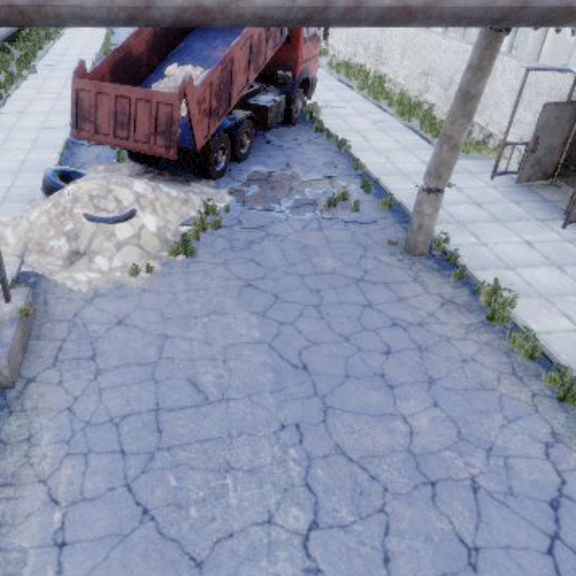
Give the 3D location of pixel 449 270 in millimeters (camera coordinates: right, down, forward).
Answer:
(3168, -399, 11183)

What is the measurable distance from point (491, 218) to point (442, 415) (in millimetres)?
7135

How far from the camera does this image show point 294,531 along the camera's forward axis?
19.8 feet

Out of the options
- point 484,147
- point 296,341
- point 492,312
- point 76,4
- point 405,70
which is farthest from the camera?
point 405,70

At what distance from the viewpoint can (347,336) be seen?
903 centimetres

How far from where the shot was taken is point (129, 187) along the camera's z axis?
1097 centimetres

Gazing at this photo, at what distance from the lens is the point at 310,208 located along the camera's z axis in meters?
13.0

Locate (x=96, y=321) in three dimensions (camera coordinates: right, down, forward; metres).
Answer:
(-3.33, 0.58, 8.54)

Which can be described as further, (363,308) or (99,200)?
(99,200)

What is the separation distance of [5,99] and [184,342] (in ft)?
55.0

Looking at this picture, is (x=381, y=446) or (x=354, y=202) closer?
(x=381, y=446)

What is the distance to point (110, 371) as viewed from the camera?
7.63m

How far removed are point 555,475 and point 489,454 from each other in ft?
2.45

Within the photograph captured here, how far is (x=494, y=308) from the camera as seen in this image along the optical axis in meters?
9.63

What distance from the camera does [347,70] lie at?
2580 centimetres

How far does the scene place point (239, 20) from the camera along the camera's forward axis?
17.5 ft

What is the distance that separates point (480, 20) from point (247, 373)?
5452mm

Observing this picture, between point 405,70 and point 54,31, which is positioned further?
point 54,31

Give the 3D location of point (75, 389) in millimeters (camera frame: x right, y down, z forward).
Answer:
(-3133, 1488, 7243)

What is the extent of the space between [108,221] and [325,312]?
4.72 meters

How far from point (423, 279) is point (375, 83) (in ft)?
53.0

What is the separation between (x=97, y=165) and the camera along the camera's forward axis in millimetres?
14111

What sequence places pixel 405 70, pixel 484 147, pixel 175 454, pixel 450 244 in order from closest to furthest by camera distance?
1. pixel 175 454
2. pixel 450 244
3. pixel 484 147
4. pixel 405 70
